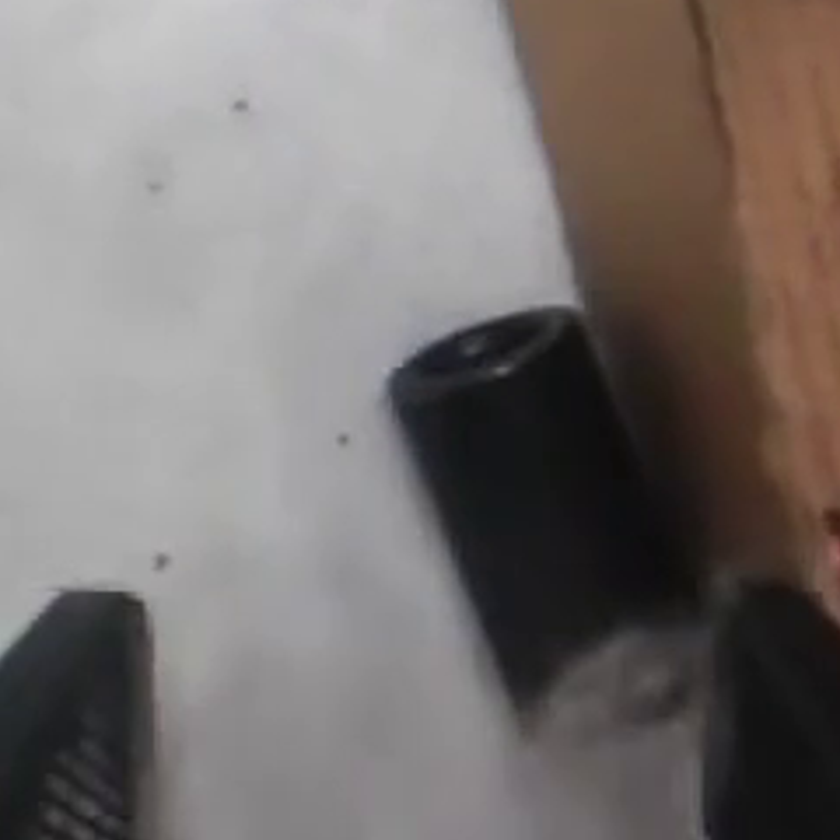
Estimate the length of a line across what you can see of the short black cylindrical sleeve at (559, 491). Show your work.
Real size ≈ 1.8 cm
Edges: (445, 540), (639, 458)
Size in the image = √((639 − 445)² + (540 − 458)²) = 211 px
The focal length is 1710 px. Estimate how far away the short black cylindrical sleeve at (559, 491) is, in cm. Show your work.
Distance from the camera = focal length × real size / size in the image = 1710 × 1.8 / 211 = 14.6 cm
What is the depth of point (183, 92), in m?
0.151
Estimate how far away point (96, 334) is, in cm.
15.0
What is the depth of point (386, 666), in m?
0.162
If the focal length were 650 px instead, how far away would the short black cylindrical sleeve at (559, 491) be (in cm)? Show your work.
Distance from the camera = focal length × real size / size in the image = 650 × 1.8 / 211 = 5.5 cm
